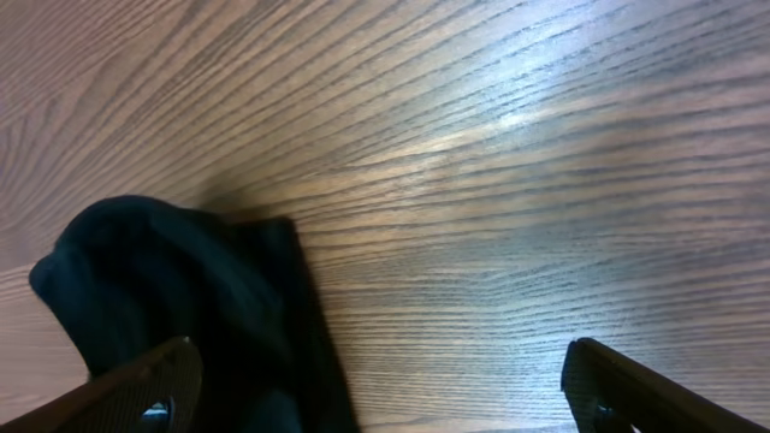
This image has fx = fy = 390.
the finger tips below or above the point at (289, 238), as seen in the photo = below
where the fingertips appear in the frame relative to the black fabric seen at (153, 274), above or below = below
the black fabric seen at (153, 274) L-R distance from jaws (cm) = left: 12.9
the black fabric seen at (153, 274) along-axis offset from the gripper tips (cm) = 11.1
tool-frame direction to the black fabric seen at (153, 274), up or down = down
